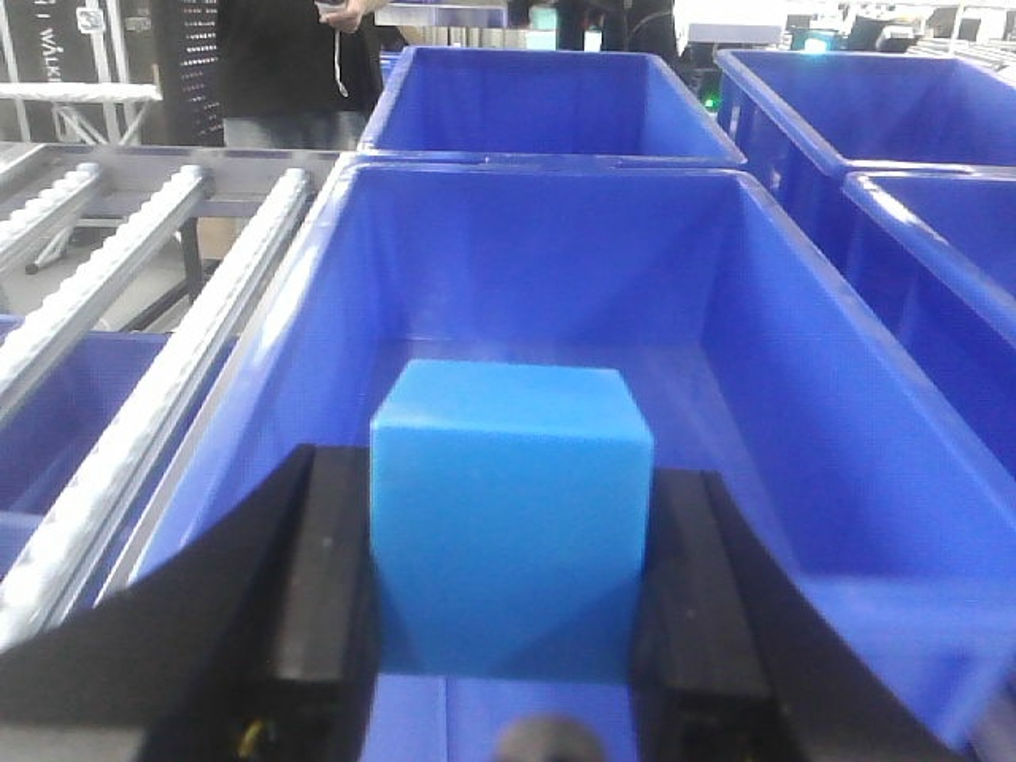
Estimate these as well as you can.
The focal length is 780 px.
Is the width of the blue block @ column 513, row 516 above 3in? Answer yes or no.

No.

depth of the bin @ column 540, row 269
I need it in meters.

It's 0.691m away.

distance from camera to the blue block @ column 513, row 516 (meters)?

It's about 0.096m away.

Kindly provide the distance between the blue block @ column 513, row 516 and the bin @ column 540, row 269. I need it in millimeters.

It comes to 603mm.

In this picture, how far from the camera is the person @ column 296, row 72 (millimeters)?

1768mm, roughly.

